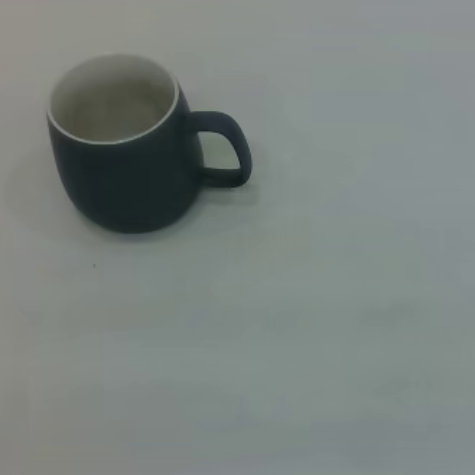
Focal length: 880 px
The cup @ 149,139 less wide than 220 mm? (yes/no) Yes
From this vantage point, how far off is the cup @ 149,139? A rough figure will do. 533 mm
